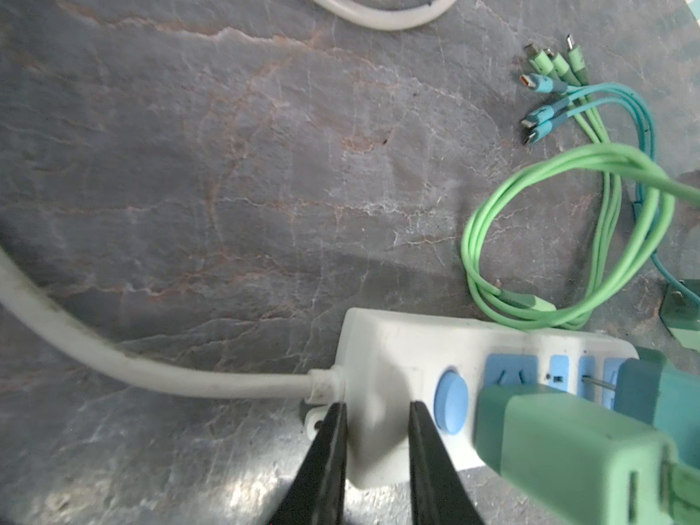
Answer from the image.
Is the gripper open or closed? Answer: Open
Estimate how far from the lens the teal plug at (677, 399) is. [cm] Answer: 11.0
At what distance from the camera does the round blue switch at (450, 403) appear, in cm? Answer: 10.3
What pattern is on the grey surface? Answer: Reddish-brown veins, like stone
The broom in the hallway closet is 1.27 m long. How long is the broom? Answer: 1.27 m
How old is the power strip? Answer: Can't tell from the photo
